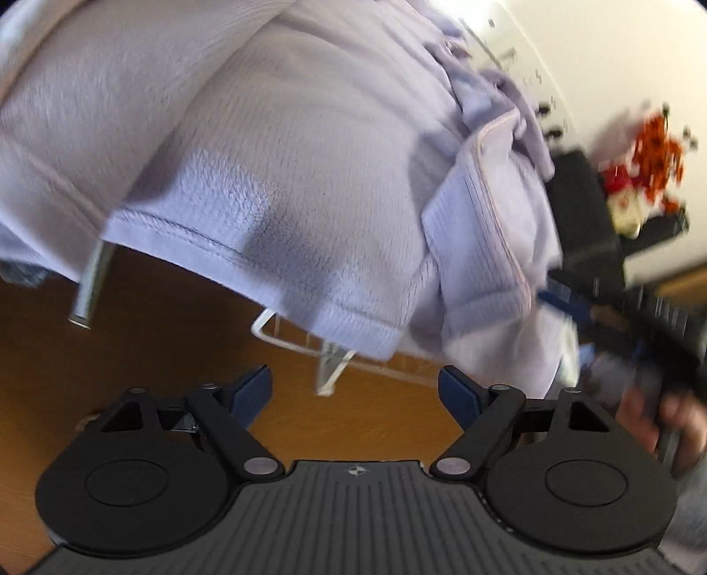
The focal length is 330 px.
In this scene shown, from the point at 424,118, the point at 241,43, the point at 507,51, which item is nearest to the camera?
the point at 241,43

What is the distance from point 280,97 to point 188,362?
0.750 meters

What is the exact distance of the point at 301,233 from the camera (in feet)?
0.443

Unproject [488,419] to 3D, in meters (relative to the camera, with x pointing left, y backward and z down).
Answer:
(-0.034, -0.076, 0.032)

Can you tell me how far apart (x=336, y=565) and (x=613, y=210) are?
2.794 feet

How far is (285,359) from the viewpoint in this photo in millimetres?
908

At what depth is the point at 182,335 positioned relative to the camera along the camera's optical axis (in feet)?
2.425

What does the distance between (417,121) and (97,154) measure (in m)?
0.217

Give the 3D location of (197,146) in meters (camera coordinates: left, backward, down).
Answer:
(0.059, -0.105, -0.055)

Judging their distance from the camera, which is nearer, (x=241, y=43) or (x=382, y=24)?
(x=241, y=43)

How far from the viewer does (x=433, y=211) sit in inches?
7.72

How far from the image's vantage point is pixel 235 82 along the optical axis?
0.395ft

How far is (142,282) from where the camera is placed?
0.693 metres

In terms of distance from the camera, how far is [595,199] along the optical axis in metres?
0.589

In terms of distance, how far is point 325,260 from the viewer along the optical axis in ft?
0.473

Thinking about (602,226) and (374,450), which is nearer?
(602,226)

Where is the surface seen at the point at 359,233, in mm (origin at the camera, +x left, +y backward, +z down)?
(-2, -156, -28)

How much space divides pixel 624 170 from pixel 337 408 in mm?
1052

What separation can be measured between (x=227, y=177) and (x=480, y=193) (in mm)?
142

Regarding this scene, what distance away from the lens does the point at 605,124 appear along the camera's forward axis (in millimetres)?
584

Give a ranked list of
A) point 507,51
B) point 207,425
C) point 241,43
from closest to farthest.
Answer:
point 207,425 < point 241,43 < point 507,51

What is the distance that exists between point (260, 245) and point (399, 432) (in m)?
1.135

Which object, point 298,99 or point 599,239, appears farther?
point 599,239
